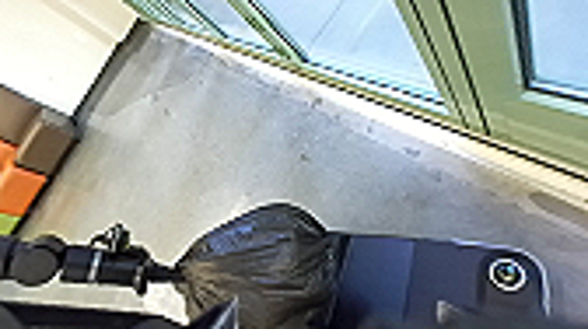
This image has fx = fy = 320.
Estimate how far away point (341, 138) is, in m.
1.237
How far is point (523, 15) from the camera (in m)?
0.546
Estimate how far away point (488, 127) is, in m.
0.891
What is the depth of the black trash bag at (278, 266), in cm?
62.6
